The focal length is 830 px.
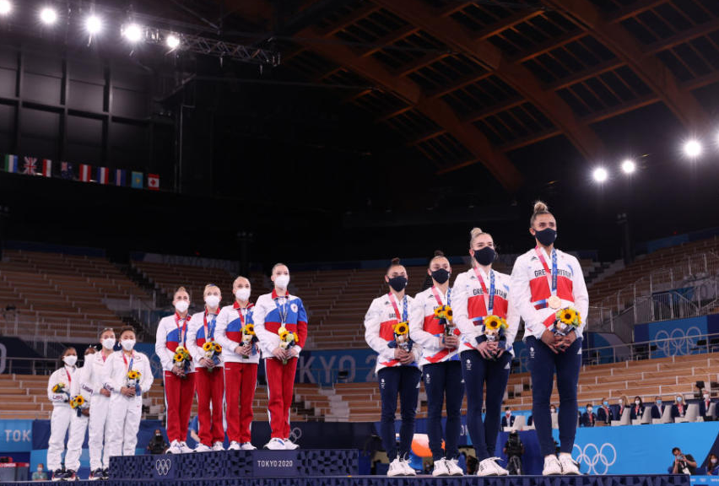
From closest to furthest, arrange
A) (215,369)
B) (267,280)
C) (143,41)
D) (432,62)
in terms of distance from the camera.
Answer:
(215,369), (143,41), (432,62), (267,280)

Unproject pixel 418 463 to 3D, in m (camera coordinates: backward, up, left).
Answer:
(-18.97, -5.05, -1.36)

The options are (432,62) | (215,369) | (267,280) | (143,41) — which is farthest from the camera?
(267,280)

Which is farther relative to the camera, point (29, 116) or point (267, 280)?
point (267, 280)

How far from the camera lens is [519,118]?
31835mm

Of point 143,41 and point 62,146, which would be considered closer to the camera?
point 143,41

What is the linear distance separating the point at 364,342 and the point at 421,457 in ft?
40.0

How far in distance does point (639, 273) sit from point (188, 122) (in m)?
18.2

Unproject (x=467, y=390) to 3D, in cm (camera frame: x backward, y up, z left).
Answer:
(-711, -126, -93)

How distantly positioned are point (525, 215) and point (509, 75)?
5.79 metres

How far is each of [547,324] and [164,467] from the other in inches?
228

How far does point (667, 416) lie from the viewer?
16832mm

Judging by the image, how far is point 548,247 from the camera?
6.67 m

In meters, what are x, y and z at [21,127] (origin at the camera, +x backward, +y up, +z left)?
(-30.26, 4.19, 12.29)

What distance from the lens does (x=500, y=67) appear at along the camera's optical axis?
28752 millimetres

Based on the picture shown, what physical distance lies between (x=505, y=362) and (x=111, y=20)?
63.2ft

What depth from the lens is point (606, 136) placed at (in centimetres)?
3058

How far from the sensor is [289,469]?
8992 millimetres

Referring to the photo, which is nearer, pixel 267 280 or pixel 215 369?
pixel 215 369

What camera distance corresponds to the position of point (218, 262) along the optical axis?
120 feet

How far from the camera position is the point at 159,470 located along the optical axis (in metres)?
10.3

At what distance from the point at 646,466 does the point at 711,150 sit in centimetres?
1582

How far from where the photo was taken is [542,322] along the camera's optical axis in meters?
6.39
